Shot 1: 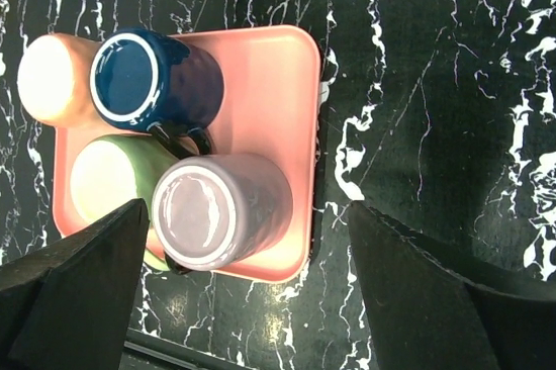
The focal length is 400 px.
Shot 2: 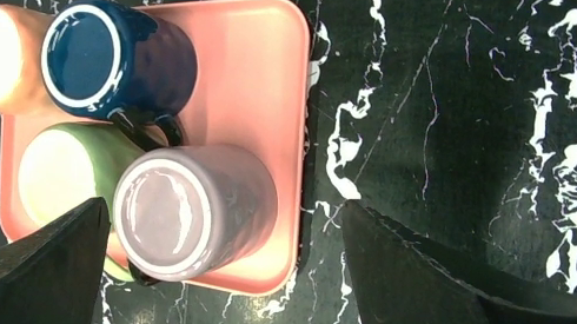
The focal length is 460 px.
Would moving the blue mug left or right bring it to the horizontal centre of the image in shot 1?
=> Right.
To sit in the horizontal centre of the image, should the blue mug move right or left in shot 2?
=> Right.
